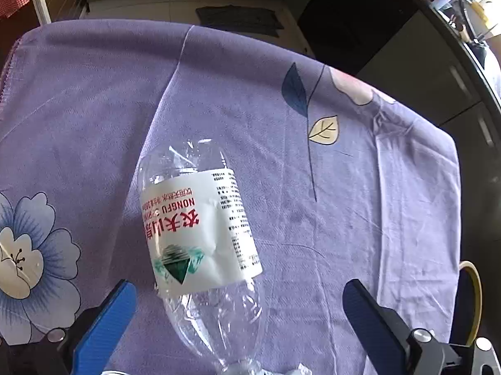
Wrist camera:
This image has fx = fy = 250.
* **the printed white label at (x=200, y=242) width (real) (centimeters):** 6
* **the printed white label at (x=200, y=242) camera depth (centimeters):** 14
